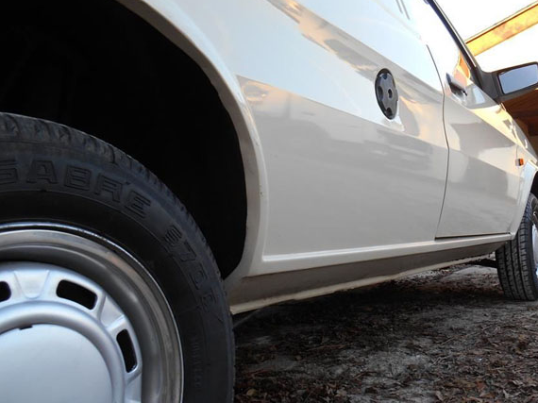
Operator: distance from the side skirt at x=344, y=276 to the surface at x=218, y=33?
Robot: 0.66 m
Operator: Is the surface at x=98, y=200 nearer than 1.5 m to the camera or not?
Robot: yes
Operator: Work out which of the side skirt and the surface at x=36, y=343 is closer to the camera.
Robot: the surface at x=36, y=343
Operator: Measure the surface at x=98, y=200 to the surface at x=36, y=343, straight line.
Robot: 0.26 m
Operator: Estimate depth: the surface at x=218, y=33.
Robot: 1.30 m
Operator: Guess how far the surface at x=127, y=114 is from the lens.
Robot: 1.43 m
